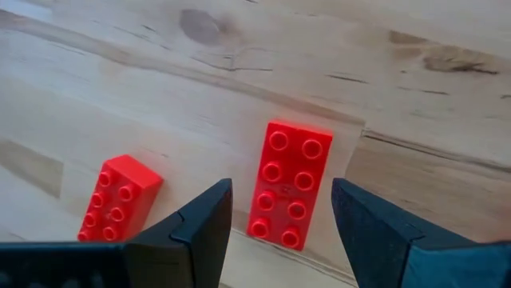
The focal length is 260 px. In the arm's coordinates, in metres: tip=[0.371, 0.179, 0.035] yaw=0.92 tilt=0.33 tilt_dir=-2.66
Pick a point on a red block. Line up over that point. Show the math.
Red block: pixel (289, 184)
Spot straight below the gripper: (293, 174)
Offset right in the image ≈ -0.002 m
Offset up in the image ≈ -0.005 m
Image right, in the arm's axes = (cos(yaw), sin(yaw)) = (cos(0.92), sin(0.92)) = (0.606, 0.796)
Image up, in the arm's axes = (-sin(yaw), cos(yaw)) = (-0.796, 0.606)
Move = offset right × image right + offset up × image up = -0.002 × (0.606, 0.796) + (-0.005) × (-0.796, 0.606) = (0.003, -0.005) m
New position = tip + move = (0.371, 0.179) + (0.003, -0.005) = (0.374, 0.174) m
Length of the move = √(0.003² + (-0.005)²) = 0.006 m
Lined up already (within 0.02 m)? 0.006 < 0.02, so yes
